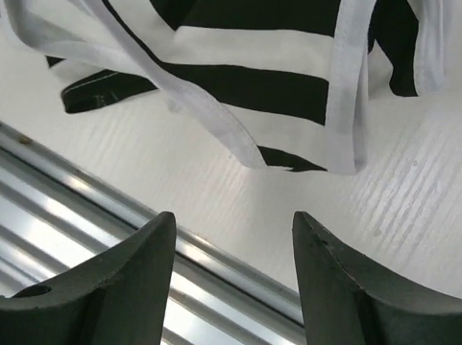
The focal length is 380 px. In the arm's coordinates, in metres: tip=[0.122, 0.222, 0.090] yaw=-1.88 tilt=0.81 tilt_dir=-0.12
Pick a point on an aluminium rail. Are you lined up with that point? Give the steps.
Aluminium rail: at (80, 214)
Where the gripper would land, going straight down: (262, 191)
Offset right in the image: about -0.127 m
Offset up in the image: about -0.022 m
Image right, in the arm's axes = (cos(yaw), sin(yaw)) = (cos(-1.88), sin(-1.88)) = (-0.304, -0.953)
Image up, in the arm's axes = (-sin(yaw), cos(yaw)) = (0.953, -0.304)
Move = offset right * image right + offset up * image up = -0.127 * (-0.304, -0.953) + (-0.022) * (0.953, -0.304) = (0.018, 0.128) m
Target = tip + move = (0.122, 0.222) + (0.018, 0.128) = (0.140, 0.350) m
Length of the move = sqrt(0.018^2 + 0.128^2) = 0.129 m
Lined up (within 0.02 m)? 0.129 >= 0.02, so no
